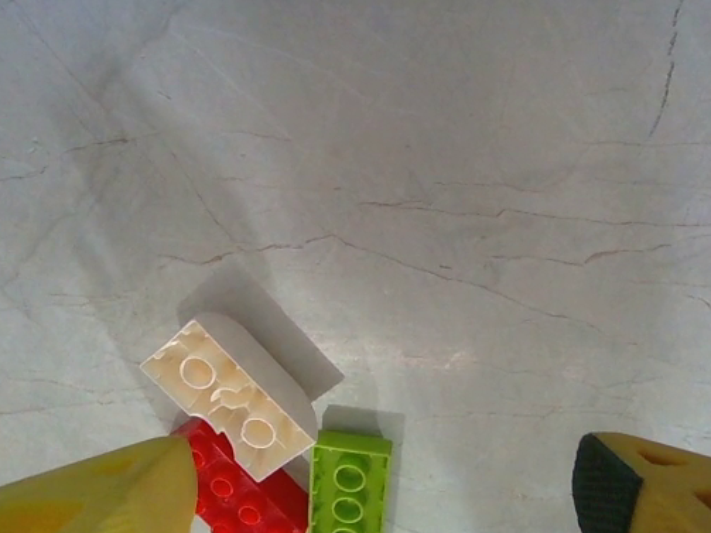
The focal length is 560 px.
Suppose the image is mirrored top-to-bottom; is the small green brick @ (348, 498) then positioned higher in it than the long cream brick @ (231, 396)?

yes

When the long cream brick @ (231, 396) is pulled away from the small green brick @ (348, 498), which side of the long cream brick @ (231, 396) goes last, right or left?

right

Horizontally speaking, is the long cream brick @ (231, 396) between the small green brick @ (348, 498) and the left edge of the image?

yes

